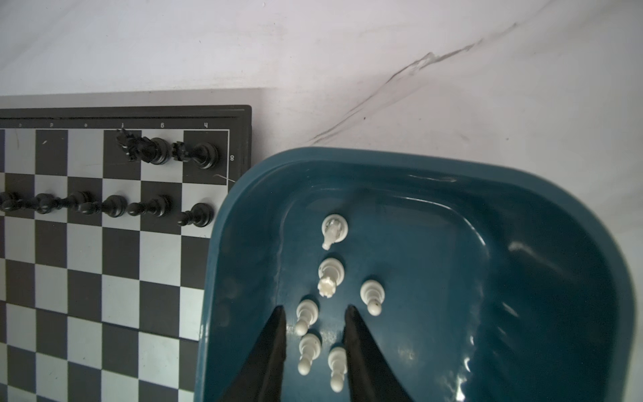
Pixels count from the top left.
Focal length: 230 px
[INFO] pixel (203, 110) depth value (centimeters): 15.5
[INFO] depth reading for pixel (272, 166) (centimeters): 10.0
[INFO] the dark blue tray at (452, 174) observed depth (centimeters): 8.5
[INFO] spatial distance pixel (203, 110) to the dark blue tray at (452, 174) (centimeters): 15.3
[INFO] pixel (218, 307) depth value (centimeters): 11.2
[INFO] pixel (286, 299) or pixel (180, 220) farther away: pixel (286, 299)
